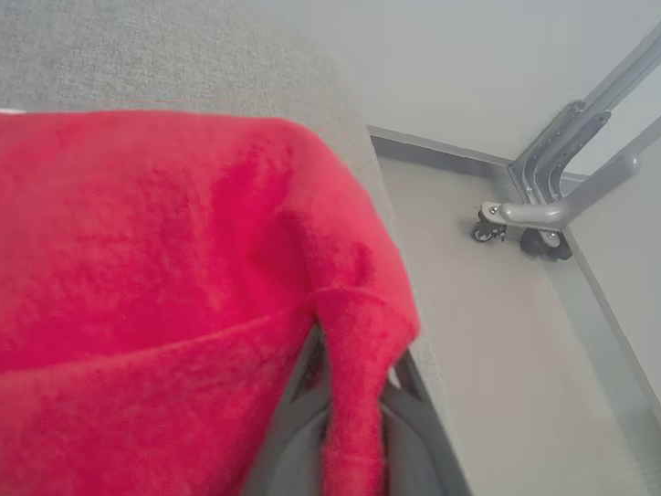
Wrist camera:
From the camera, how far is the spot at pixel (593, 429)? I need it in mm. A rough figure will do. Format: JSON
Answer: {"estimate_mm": 662}
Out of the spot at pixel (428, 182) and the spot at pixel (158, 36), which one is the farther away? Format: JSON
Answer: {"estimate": "spot at pixel (428, 182)"}
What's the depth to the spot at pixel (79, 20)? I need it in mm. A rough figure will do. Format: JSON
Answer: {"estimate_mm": 233}
